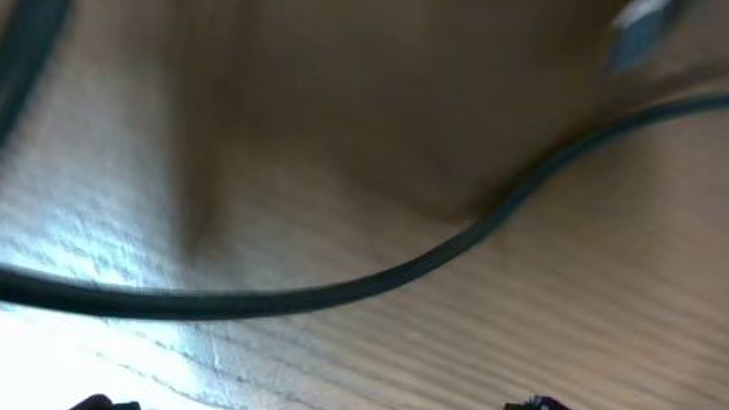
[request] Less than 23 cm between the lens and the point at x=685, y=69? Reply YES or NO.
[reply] YES.
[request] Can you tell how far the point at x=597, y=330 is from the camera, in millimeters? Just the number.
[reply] 157
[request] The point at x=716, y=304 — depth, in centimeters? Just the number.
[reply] 16.5
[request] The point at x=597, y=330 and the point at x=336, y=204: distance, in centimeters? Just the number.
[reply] 8.6
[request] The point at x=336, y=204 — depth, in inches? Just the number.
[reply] 5.2
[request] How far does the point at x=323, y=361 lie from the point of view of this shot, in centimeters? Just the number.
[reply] 13.9
